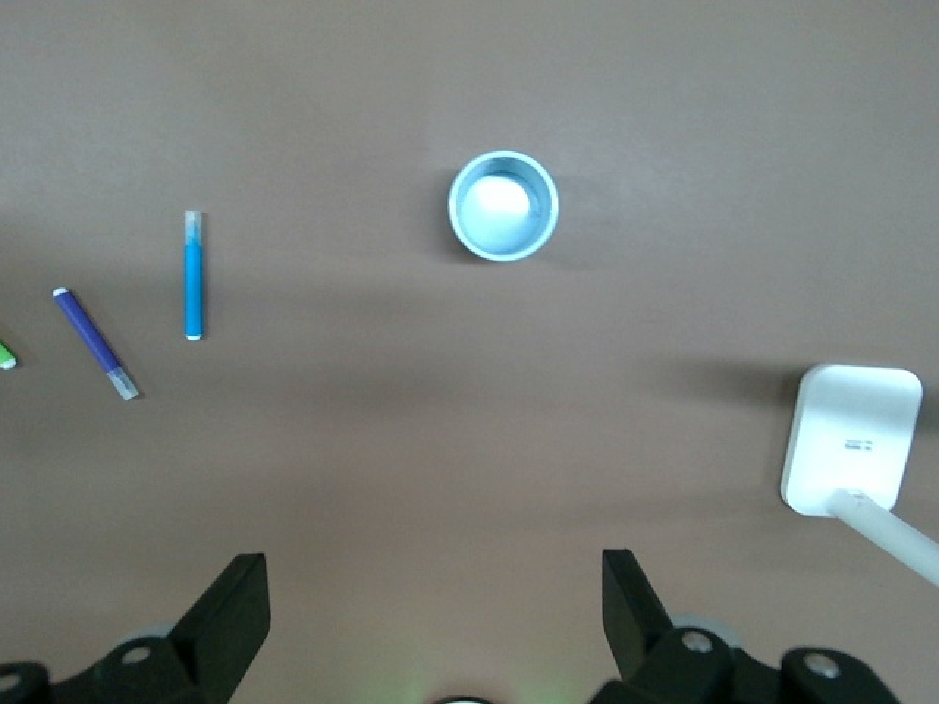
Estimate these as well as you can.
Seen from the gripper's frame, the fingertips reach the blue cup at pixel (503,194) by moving 1.8 in right, 6.7 in up and 16.2 in forward.
